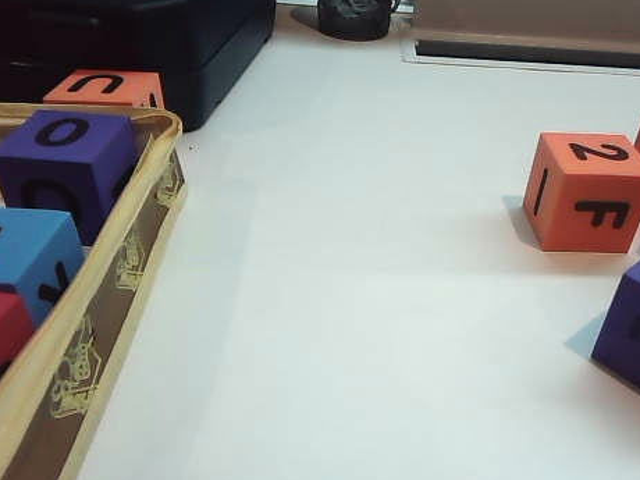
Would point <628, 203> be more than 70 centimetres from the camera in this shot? Nope
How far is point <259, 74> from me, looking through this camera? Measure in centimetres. 55.6 centimetres
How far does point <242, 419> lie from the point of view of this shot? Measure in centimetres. 25.3 centimetres
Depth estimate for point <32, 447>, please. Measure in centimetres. 20.9 centimetres
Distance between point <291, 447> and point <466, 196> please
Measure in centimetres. 21.8 centimetres
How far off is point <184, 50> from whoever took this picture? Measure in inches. 16.9 inches
